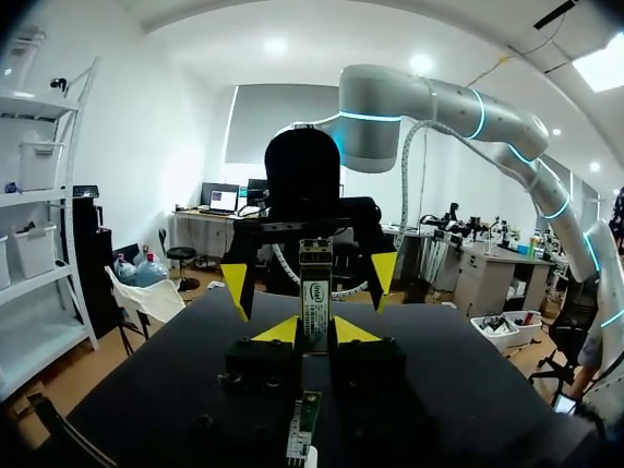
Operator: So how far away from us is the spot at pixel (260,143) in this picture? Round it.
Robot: 286 cm
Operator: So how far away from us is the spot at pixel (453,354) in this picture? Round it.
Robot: 34 cm
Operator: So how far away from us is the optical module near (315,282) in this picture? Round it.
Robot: 10 cm
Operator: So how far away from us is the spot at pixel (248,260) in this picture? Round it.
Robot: 16 cm
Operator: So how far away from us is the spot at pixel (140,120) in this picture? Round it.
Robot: 164 cm
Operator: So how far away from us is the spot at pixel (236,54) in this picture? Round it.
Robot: 194 cm
